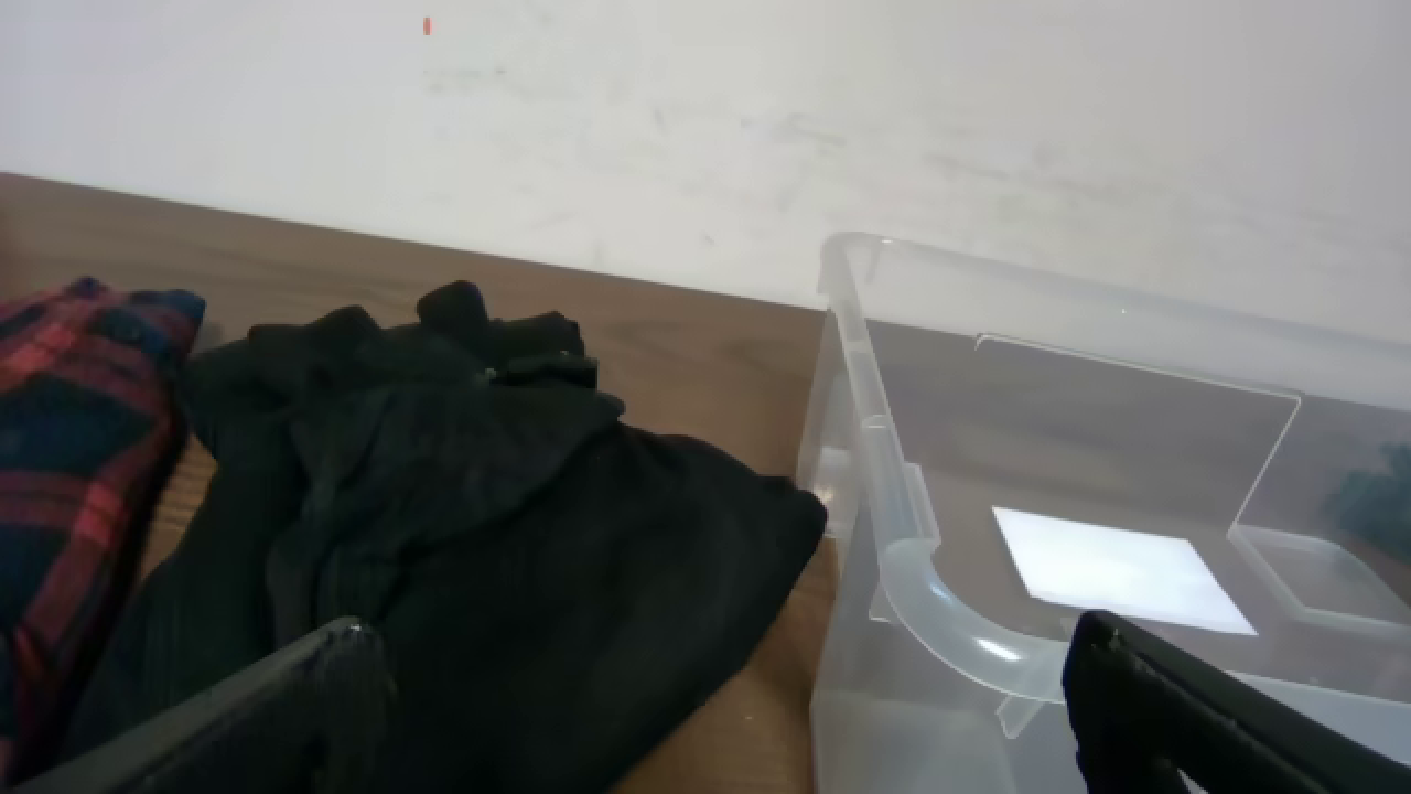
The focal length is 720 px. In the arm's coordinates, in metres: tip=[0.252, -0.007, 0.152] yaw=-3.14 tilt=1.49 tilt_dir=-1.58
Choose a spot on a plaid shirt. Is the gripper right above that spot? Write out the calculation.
Plaid shirt: pixel (95, 342)
Going straight down, the gripper lands: below the image
Gap right in the image ~ -0.260 m
Gap up in the image ~ 0.221 m
Image right, in the arm's axes = (cos(yaw), sin(yaw)) = (cos(-3.14), sin(-3.14)) = (-1.000, -0.002)
Image up, in the arm's axes = (-sin(yaw), cos(yaw)) = (0.002, -1.000)
Move = gap right * image right + gap up * image up = -0.260 * (-1.000, -0.002) + 0.221 * (0.002, -1.000) = (0.260, -0.220) m
Goal = tip + move = (0.252, -0.007) + (0.260, -0.220) = (0.512, -0.227) m
Length of the move = sqrt(0.260**2 + (-0.220)**2) = 0.341 m
Lined up (within 0.02 m)? 0.341 >= 0.02, so no
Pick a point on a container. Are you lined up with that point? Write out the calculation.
Container: pixel (1090, 444)
Going straight down, the gripper lands: below the image
Gap right in the image ~ 0.254 m
Gap up in the image ~ 0.288 m
Image right, in the arm's axes = (cos(yaw), sin(yaw)) = (cos(-3.14), sin(-3.14)) = (-1.000, -0.002)
Image up, in the arm's axes = (-sin(yaw), cos(yaw)) = (0.002, -1.000)
Move = gap right * image right + gap up * image up = 0.254 * (-1.000, -0.002) + 0.288 * (0.002, -1.000) = (-0.253, -0.289) m
Goal = tip + move = (0.252, -0.007) + (-0.253, -0.289) = (-0.001, -0.296) m
Length of the move = sqrt((-0.253)**2 + (-0.289)**2) = 0.384 m
Lined up (within 0.02 m)? 0.384 >= 0.02, so no
